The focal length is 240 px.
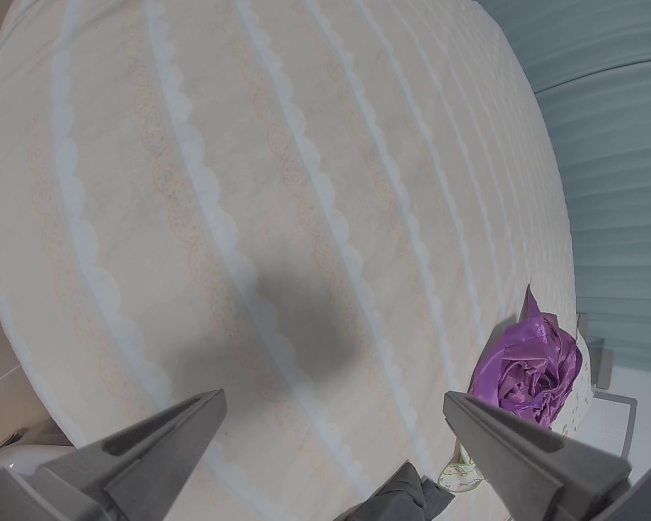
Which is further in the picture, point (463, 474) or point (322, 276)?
point (463, 474)

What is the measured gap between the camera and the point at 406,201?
210mm

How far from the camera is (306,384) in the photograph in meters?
0.155

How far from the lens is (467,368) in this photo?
10.05 inches

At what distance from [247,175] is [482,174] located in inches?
12.49

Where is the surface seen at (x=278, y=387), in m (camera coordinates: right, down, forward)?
(-0.032, 0.084, 0.145)

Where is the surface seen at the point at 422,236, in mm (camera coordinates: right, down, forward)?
(92, -24, 218)

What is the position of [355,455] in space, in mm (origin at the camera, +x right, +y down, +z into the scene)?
(26, 173, 170)

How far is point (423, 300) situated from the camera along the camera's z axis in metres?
0.215

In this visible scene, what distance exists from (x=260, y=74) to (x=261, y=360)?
0.203 m

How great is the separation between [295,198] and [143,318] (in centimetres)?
11.9

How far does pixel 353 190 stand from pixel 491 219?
0.794 ft

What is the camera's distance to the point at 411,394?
205mm

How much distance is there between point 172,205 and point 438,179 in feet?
0.805

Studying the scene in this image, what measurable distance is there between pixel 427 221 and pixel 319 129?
0.132 meters

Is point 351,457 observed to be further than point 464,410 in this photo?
Yes

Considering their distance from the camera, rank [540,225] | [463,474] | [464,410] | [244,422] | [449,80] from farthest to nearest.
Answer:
1. [540,225]
2. [449,80]
3. [463,474]
4. [244,422]
5. [464,410]

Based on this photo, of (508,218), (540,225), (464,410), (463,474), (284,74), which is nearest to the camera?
(464,410)

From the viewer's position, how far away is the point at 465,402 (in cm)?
6.9

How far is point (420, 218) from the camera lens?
0.218 metres

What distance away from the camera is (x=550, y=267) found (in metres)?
0.490

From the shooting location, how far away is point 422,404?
0.697 feet
